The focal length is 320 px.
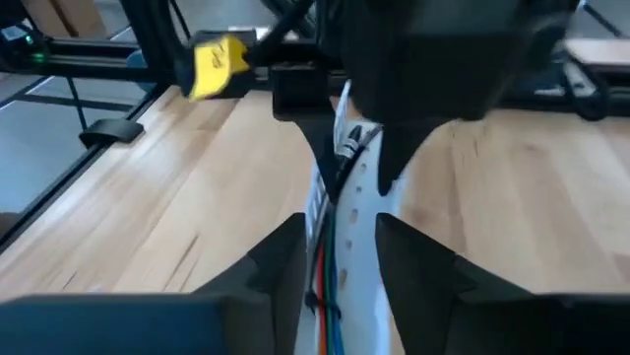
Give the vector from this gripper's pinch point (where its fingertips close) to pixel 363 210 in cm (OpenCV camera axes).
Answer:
(2.3, 0.4, 10.1)

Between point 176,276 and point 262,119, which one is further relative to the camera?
point 262,119

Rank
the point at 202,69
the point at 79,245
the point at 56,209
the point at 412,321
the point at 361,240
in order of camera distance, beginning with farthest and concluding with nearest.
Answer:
the point at 56,209 → the point at 79,245 → the point at 361,240 → the point at 202,69 → the point at 412,321

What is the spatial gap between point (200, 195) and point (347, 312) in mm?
146

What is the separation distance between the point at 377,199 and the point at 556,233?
125mm

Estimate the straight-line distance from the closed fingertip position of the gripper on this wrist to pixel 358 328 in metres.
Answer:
0.092

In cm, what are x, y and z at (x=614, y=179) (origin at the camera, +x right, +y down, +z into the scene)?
(23.4, 0.3, 24.5)

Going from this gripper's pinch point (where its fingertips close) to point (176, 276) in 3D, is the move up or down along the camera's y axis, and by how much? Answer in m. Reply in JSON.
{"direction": "down", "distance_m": 0.046}

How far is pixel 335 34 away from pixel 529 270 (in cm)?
18.2

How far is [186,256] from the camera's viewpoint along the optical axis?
0.708 ft

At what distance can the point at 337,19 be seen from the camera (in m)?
0.133

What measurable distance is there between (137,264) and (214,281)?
0.597 ft

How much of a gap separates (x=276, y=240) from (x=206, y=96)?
0.269 feet

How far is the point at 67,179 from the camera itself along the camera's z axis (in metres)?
0.277

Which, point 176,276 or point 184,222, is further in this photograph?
point 184,222

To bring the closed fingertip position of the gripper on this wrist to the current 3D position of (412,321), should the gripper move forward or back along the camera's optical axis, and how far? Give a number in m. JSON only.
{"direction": "back", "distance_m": 0.032}

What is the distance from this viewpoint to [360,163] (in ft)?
0.726

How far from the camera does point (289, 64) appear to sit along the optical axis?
0.493 feet

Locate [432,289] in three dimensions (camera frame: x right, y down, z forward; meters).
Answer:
(0.025, 0.024, 0.067)

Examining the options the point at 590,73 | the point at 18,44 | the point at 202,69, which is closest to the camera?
the point at 202,69

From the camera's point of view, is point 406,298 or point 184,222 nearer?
point 406,298

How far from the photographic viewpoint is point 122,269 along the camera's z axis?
21.1 cm

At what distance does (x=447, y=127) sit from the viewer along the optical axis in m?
0.302

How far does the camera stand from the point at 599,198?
0.765ft

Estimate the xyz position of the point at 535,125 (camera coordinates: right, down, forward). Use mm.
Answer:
(209, -47, 297)

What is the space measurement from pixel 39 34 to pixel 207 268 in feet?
1.413

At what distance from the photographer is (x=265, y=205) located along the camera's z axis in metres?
0.245
